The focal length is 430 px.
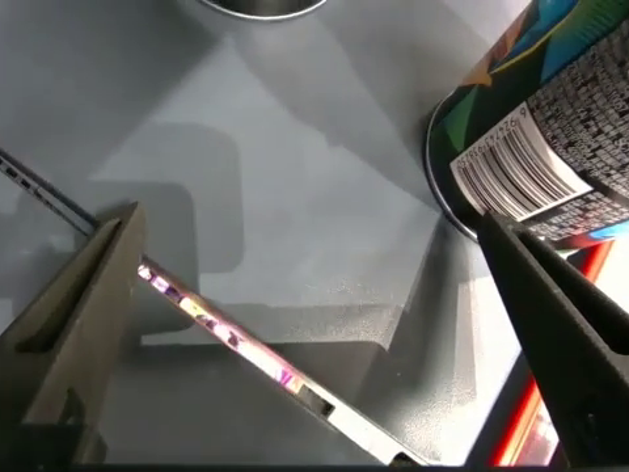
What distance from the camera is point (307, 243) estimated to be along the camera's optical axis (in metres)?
0.132

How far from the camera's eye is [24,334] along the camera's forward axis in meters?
0.078

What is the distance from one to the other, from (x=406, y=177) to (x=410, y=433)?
78mm

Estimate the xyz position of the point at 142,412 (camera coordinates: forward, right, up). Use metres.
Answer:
(0.112, -0.046, -0.047)

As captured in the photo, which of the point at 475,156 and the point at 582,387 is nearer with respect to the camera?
the point at 582,387

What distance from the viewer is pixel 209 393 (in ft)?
0.381

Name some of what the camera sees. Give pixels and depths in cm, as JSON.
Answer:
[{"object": "can", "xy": [574, 144], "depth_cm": 9.9}]

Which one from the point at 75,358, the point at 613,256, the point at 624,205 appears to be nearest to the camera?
the point at 75,358

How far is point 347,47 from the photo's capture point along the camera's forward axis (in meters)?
0.153

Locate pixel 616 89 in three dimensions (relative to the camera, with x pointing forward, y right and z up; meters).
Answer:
(0.087, 0.058, 0.028)

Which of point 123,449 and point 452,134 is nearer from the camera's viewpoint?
point 123,449

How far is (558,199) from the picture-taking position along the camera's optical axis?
11.2 cm

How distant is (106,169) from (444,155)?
0.104 meters

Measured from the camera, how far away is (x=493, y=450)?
127 mm

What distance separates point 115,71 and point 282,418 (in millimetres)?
119

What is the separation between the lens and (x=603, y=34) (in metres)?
0.087

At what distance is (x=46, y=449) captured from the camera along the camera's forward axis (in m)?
0.061

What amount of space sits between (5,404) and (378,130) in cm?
12.4
